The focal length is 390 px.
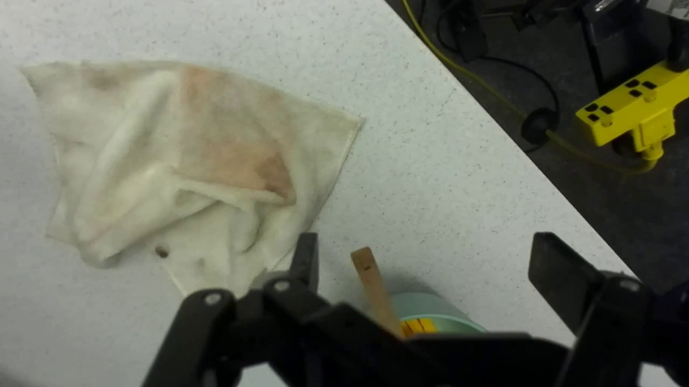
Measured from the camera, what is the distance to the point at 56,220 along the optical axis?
38.4cm

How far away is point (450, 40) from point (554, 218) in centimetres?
74.3

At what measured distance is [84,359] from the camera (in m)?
0.459

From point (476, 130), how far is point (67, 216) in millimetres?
382

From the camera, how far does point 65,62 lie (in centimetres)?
32.8

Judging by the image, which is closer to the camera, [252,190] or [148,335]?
[252,190]

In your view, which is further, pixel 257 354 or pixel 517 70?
pixel 517 70

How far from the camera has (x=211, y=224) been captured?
0.392 metres

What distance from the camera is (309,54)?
33.5 cm

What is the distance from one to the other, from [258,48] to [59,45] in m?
0.162

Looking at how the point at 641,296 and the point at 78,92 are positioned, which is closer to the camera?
the point at 641,296

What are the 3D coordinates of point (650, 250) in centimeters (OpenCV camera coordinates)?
(113.5, 20.9, 147.1)

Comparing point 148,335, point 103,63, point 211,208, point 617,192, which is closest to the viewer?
point 103,63

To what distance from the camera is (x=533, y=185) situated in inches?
15.33

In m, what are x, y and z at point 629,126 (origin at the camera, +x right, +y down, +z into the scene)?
(0.269, -0.064, 0.375)

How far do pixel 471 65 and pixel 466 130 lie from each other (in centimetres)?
90.0

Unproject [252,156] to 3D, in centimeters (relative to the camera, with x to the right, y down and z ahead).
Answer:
(-8.6, -3.6, 36.6)

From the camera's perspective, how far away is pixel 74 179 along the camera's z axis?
35.5cm

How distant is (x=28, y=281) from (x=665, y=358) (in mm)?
522

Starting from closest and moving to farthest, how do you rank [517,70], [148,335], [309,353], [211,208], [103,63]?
[309,353], [103,63], [211,208], [148,335], [517,70]

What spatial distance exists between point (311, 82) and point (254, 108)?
0.180 feet

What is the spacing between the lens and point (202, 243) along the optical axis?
0.400 metres

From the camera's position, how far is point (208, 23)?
0.323m
